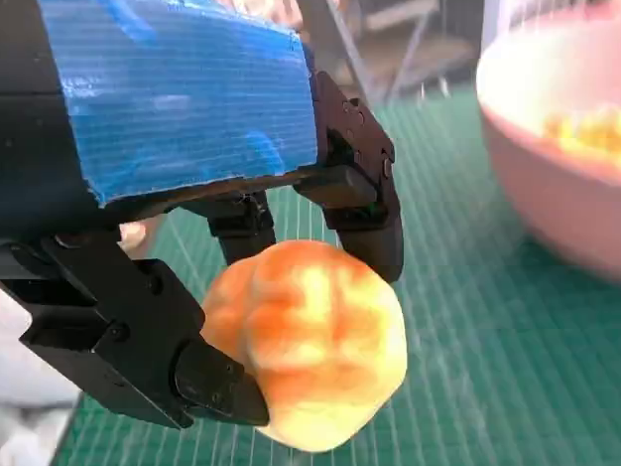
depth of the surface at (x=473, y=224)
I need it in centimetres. 28.2
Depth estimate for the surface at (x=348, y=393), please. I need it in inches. 4.6
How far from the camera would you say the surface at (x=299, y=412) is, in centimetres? 11.4
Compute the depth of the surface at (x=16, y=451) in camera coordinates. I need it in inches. 8.3
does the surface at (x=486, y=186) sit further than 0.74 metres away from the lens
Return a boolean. false
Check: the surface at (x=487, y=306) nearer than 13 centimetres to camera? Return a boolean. false
